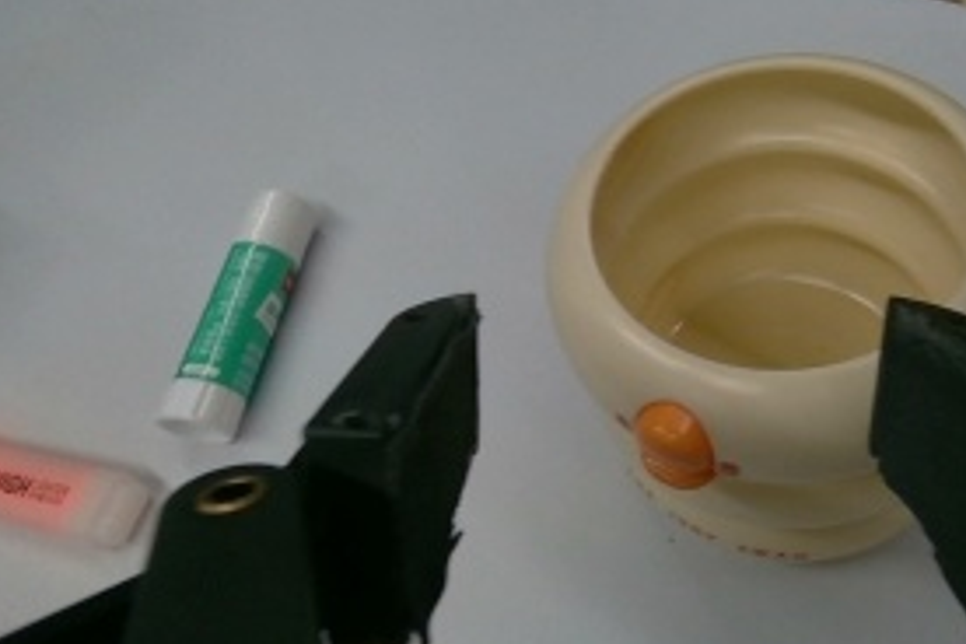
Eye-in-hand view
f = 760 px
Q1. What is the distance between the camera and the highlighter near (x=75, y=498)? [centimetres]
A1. 25 cm.

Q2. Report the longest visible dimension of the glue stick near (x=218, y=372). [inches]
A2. 4 in.

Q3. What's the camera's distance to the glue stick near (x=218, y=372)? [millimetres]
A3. 259 mm.

